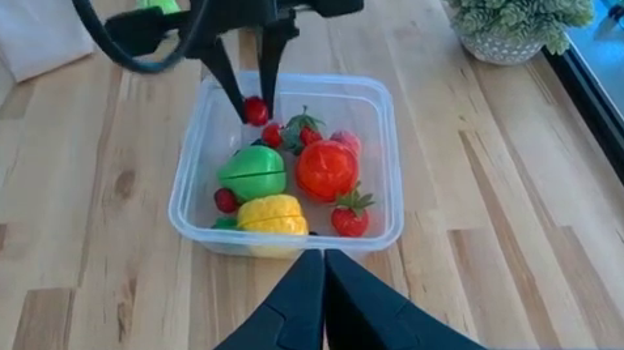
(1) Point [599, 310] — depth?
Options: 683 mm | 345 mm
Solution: 345 mm
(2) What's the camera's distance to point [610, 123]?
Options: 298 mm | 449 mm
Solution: 449 mm
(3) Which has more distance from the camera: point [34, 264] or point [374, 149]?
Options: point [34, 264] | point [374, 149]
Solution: point [374, 149]
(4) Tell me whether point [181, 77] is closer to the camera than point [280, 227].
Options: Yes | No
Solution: No
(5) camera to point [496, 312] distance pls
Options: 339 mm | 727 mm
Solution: 339 mm
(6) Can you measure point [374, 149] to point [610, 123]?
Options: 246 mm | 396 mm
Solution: 246 mm
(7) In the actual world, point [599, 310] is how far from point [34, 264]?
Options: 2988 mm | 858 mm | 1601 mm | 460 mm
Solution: 460 mm
